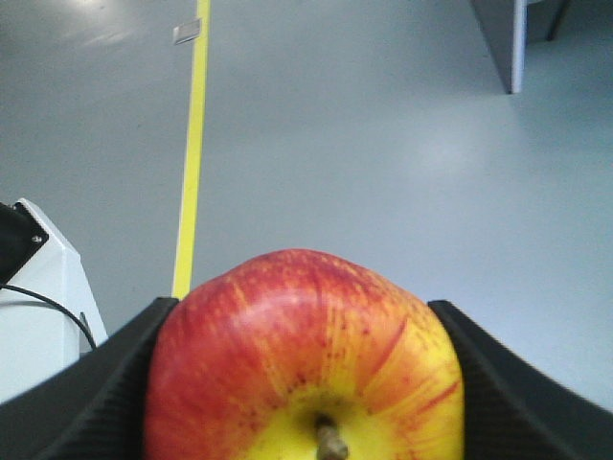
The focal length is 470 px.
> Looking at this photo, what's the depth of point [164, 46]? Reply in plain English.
2.00 meters, roughly.
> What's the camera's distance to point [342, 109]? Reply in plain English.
1.52 meters, roughly.
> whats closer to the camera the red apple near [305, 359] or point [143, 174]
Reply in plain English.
The nearer one is the red apple near [305, 359].
